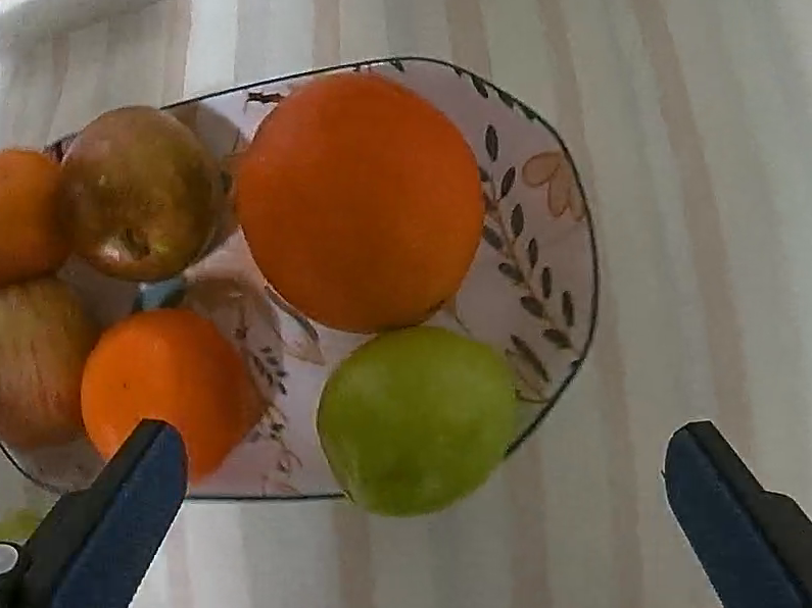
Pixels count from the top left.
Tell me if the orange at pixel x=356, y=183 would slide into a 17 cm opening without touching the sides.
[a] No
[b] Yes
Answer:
[b]
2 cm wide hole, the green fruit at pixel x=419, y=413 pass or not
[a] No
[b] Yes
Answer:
[a]
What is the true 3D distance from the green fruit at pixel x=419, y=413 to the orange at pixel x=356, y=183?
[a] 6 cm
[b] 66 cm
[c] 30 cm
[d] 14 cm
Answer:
[a]
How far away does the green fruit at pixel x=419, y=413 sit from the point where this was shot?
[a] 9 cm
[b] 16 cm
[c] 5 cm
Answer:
[b]
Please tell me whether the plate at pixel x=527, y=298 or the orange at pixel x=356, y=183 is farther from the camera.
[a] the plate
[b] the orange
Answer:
[a]
